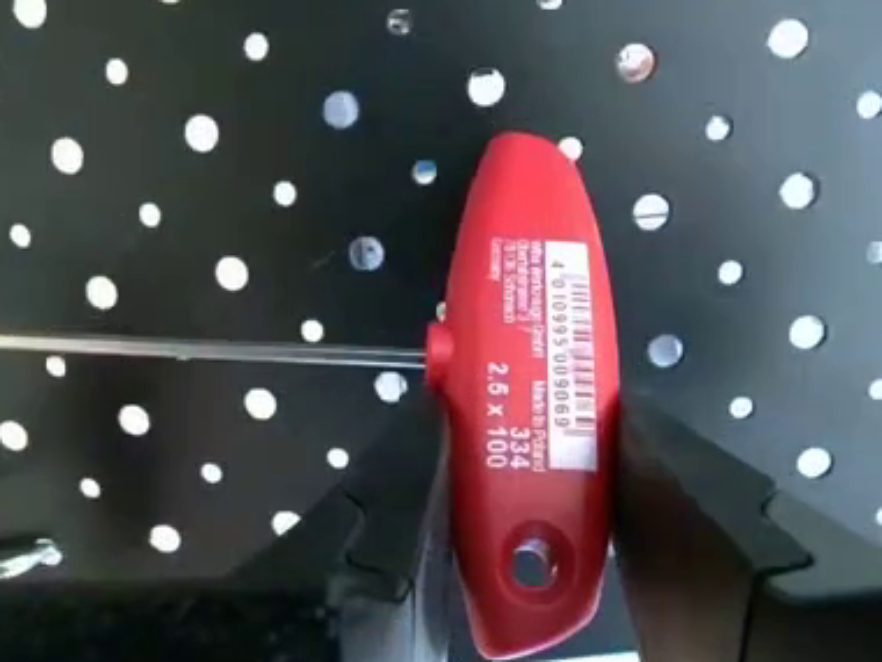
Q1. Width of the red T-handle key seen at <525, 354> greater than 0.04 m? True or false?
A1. False

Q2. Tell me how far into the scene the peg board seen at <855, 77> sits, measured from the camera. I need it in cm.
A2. It's 12.2 cm away.

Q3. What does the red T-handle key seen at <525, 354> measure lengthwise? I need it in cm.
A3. I make the red T-handle key seen at <525, 354> about 6.9 cm.

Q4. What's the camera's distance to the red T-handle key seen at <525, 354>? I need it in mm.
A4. Close to 96 mm.

